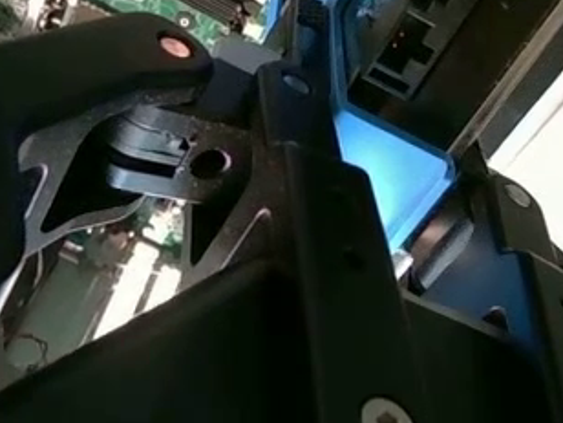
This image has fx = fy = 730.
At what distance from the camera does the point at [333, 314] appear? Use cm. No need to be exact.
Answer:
8cm.
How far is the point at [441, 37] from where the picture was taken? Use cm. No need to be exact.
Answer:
13cm.
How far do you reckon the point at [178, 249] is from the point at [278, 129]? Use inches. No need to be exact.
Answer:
17in.
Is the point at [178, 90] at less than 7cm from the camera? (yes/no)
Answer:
No.
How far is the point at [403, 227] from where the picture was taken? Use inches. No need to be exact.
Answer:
5in.
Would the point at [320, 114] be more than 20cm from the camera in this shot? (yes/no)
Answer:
No.
